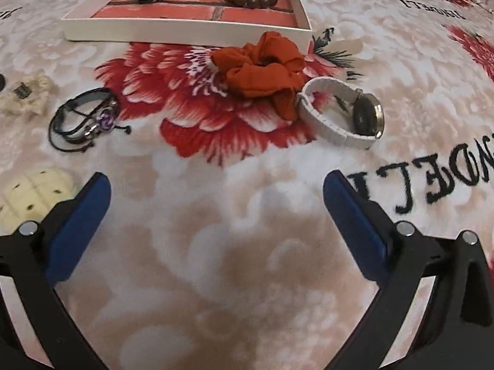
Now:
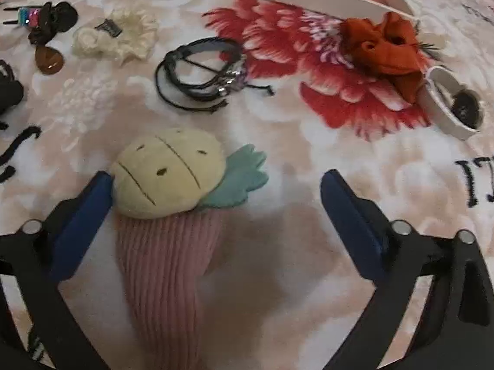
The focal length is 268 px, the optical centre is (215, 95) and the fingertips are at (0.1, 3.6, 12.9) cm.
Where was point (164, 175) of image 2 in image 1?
[31, 210]
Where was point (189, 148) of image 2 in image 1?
[49, 188]
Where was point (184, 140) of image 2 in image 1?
[46, 181]
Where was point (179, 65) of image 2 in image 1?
[68, 116]
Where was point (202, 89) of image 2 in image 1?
[72, 135]
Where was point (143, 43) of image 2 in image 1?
[38, 102]
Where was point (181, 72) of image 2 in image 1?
[69, 121]
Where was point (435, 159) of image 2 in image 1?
[312, 176]
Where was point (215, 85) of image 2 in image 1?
[82, 130]
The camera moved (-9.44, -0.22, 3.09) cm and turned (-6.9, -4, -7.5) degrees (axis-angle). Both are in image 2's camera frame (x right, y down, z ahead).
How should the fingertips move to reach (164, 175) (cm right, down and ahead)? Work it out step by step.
In image 1: (31, 210)
Lens distortion: too large to triangulate
Estimated depth ≈ 11.1 cm
Right of the camera ≈ -2.2 cm
Down from the camera ≈ 3.5 cm
From the fingertips = (right, down, depth) − fingertips = (-2.2, 3.5, 11.1) − (0.1, 3.6, 12.9) = (-2.3, -0.1, -1.8) cm
Between the fingers? maybe
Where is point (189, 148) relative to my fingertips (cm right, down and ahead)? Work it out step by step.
In image 1: (49, 188)
Lens distortion: too large to triangulate
Estimated depth ≈ 12.0 cm
Right of the camera = (x − centre x) × depth ÷ focal length = (189 − 215) × 12.0 ÷ 268 = -1.2 cm
Down from the camera = (y − centre y) × depth ÷ focal length = (148 − 95) × 12.0 ÷ 268 = 2.4 cm
From the fingertips = (right, down, depth) − fingertips = (-1.2, 2.4, 12.0) − (0.1, 3.6, 12.9) = (-1.3, -1.2, -0.9) cm
Between the fingers? maybe
